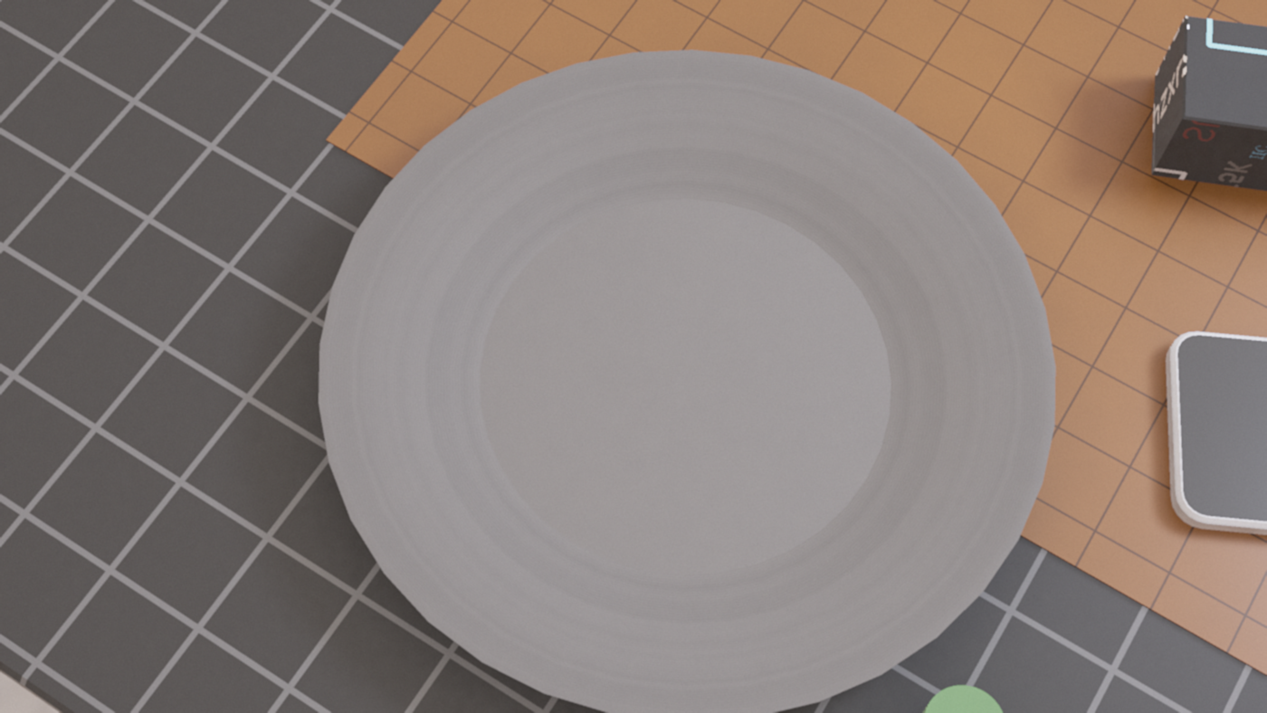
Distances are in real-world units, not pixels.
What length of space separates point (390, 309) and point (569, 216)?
0.073 m

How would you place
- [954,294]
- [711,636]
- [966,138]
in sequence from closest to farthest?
[711,636], [954,294], [966,138]

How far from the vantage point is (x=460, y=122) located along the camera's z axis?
59.3cm

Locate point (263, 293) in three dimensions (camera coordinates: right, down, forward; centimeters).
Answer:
(-12.8, -2.2, 59.0)

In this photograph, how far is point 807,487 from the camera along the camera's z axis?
1.824 ft

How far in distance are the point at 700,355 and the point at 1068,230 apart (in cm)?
14.1

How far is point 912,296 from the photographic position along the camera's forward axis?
0.581 metres

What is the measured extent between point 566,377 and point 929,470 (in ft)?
0.405

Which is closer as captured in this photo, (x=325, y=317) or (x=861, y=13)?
(x=325, y=317)

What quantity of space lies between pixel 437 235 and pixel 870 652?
202mm

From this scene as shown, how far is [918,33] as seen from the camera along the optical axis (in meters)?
0.637

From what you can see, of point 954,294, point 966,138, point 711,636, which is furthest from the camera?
point 966,138

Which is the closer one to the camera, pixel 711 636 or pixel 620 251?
pixel 711 636

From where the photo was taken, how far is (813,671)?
51.5cm

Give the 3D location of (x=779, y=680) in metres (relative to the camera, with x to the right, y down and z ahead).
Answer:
(0.044, 0.098, 0.514)

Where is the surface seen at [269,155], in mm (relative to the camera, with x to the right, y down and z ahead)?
(-131, -72, 613)

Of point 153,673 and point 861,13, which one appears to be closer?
point 153,673

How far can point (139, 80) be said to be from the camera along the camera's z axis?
2.056 ft

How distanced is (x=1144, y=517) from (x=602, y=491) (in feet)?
0.582

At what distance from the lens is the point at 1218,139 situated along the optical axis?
0.585m

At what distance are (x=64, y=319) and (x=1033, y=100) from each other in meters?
0.354

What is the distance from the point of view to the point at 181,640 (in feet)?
1.764

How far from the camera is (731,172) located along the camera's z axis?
0.602m
